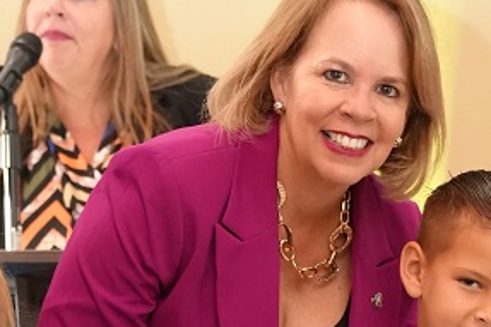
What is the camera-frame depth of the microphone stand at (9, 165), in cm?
295.1
